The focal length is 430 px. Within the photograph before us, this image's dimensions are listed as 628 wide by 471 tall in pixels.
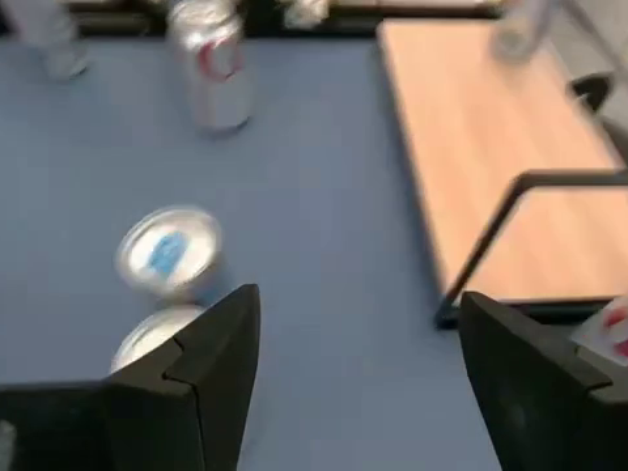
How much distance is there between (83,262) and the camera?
379 millimetres

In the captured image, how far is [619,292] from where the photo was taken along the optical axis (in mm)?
313

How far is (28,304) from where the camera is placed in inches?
13.92

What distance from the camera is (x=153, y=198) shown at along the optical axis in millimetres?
424

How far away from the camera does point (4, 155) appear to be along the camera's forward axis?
454 mm

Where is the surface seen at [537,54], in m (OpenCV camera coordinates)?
(0.271, -0.220, 0.504)

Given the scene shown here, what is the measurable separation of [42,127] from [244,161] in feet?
0.771

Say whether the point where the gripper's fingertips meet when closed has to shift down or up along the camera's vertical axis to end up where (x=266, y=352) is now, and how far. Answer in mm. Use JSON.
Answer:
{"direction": "down", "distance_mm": 72}

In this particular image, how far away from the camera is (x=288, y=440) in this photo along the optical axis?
28.8 cm

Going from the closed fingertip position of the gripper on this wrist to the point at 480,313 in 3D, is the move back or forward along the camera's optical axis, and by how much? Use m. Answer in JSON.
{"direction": "back", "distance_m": 0.019}

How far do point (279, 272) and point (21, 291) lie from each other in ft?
0.713

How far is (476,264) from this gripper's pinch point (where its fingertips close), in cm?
19.1

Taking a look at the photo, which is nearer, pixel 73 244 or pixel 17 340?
pixel 17 340

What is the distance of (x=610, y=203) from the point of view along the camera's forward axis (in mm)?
371

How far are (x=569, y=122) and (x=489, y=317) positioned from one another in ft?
1.449

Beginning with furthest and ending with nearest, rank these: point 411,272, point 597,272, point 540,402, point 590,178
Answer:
point 411,272, point 597,272, point 590,178, point 540,402

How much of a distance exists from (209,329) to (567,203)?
1.257 feet

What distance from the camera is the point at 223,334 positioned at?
0.077 m

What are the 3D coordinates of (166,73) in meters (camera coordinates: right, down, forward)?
(-0.188, -0.207, 0.546)

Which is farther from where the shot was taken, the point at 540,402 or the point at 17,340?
the point at 17,340

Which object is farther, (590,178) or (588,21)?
(588,21)

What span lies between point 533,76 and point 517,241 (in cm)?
25.0

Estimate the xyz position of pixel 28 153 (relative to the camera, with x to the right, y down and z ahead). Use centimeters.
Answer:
(-30.4, -8.7, 45.7)

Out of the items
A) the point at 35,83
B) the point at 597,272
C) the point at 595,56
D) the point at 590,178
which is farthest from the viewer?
the point at 595,56

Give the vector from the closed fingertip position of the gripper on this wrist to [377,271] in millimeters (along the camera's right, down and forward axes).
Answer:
(43, 13, 270)

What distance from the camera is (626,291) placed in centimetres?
31.4

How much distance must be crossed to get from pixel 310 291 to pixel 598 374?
307mm
